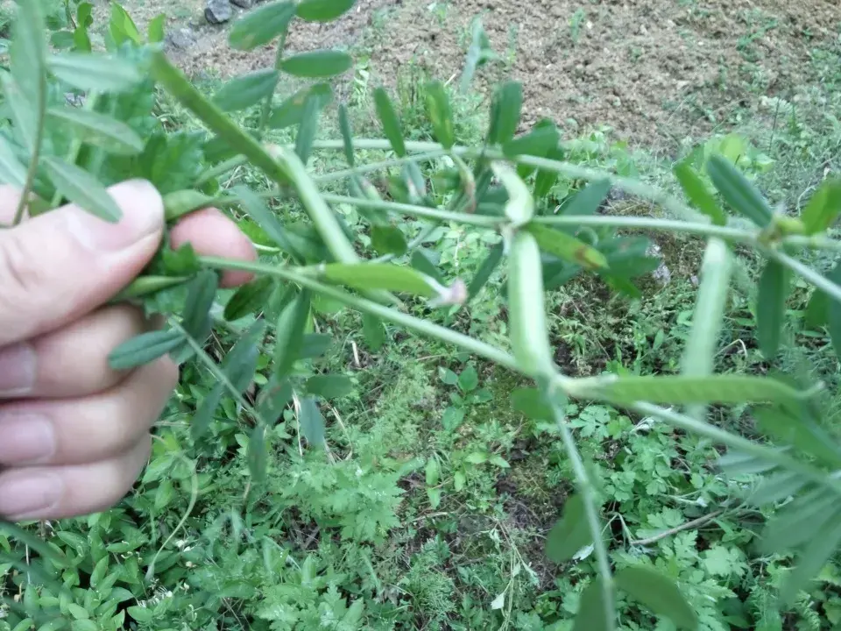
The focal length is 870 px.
the green plant stem at 370,309 width across = 0.2 centimeters
the green seed pod at 527,308 - width = 0.7 centimeters
estimated 3D distance, the green seed pod at 527,308 to the green plant stem at 370,309 = 3.2 centimeters
